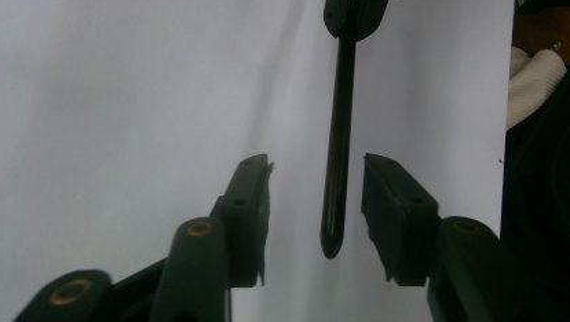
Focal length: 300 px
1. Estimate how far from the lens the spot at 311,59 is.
approx. 6.9 inches
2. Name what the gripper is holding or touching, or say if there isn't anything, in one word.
Nothing
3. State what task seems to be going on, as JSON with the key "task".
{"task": "positioning the open gripper around a thin black rod, probably to grasp it"}
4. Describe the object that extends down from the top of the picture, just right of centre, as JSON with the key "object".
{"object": "thin black rod with a rounded tip, attached to a wider black piece at the top"}
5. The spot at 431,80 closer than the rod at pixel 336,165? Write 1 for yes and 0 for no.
0
